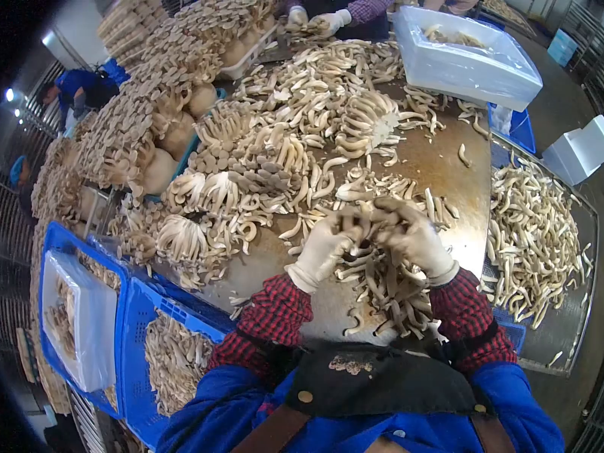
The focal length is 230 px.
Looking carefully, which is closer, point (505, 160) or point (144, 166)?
point (144, 166)

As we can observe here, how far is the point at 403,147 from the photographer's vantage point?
0.57 m

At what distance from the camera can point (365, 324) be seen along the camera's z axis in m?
0.47

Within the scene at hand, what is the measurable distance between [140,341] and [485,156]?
47.77 inches

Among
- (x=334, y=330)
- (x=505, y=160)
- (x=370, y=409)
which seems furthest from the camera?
(x=505, y=160)

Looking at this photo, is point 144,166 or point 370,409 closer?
point 370,409

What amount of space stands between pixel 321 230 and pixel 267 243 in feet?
0.82

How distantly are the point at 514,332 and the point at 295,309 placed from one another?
1206 millimetres

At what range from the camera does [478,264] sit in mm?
439

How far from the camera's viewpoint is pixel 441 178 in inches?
20.63

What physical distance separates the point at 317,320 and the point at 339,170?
14.96 inches

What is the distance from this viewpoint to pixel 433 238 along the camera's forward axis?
0.988 feet

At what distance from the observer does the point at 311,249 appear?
0.36 m

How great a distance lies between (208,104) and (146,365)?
88.6 cm

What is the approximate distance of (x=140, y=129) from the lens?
437 mm

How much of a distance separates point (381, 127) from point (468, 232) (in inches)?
13.56

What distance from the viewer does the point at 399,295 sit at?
447 mm

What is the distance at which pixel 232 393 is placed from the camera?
0.21 meters

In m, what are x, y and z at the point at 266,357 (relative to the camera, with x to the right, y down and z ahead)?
(-0.060, 0.201, 0.316)

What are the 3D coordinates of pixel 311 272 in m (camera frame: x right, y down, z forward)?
(0.014, 0.070, 0.348)

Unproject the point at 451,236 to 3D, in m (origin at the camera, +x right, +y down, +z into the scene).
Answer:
(0.357, 0.020, 0.474)

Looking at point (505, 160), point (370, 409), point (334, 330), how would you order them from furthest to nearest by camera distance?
point (505, 160) → point (334, 330) → point (370, 409)

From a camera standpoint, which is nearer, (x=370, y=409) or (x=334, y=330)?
(x=370, y=409)
